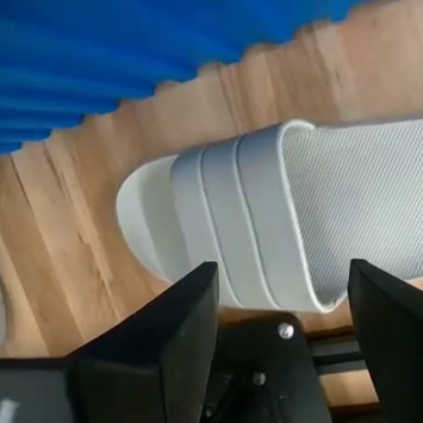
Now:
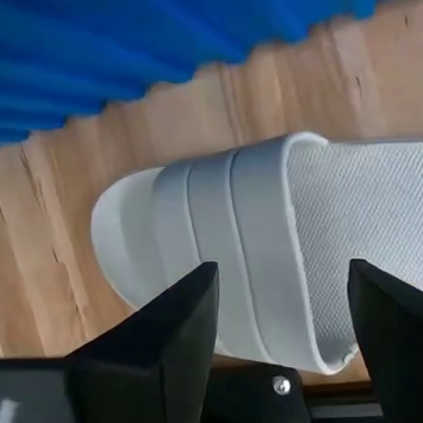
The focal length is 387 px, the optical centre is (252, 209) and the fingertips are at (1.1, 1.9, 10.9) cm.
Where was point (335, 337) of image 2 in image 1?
[329, 286]
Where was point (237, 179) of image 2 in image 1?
[242, 162]
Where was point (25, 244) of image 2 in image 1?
[52, 230]
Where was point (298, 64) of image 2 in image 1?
[286, 62]
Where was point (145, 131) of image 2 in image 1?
[156, 124]
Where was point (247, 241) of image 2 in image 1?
[254, 214]
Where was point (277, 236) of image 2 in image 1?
[278, 209]
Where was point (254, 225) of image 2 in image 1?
[260, 198]
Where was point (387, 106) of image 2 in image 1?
[362, 94]
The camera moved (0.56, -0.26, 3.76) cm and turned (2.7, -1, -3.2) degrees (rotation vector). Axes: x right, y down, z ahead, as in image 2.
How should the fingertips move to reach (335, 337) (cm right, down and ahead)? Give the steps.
In image 1: (329, 286)
Lens distortion: small
Without the rotation = (329, 286) rotated by (-2.7, 1, 3.2) degrees = (332, 310)
Parallax in y = 310 - 337 = -27 px
Pixels from centre = 310 - 209 = 101 px
Depth = (focal length * move down - pixels from centre * move ahead) / parallax = (387 * (-0.26) - 101 * 3.76) / (-27) = (-100.62 - 379.76) / (-27) = -480.38 / (-27) = 17.8 cm
Right of the camera = (x - centre x) * depth / focal length = (335 - 252) * 17.8 / 387 = 3.8 cm
Down from the camera = (y - centre y) * depth / focal length = (337 - 209) * 17.8 / 387 = 5.9 cm
Offset = (right, down, depth) - fingertips = (3.8, 5.9, 17.8) - (1.1, 1.9, 10.9) = (2.7, 4.0, 6.9) cm
Between the fingers? no
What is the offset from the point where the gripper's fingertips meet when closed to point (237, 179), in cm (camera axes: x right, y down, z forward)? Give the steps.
In image 1: (242, 162)
Lens distortion: small
Without the rotation = (242, 162) rotated by (-2.7, 1, 3.2) degrees = (251, 180)
Parallax in x = 251 - 237 = 14 px
Pixels from centre = 251 - 252 = -1 px
Depth = (focal length * move right - pixels from centre * move ahead) / parallax = (387 * 0.56 - (-1) * 3.76) / 14 = (216.72 - (-3.76)) / 14 = 220.48 / 14 = 15.7 cm
Right of the camera = (x - centre x) * depth / focal length = (237 - 252) * 15.7 / 387 = -0.6 cm
Down from the camera = (y - centre y) * depth / focal length = (179 - 209) * 15.7 / 387 = -1.2 cm
Offset = (right, down, depth) - fingertips = (-0.6, -1.2, 15.7) - (1.1, 1.9, 10.9) = (-1.7, -3.1, 4.8) cm
Between the fingers? no
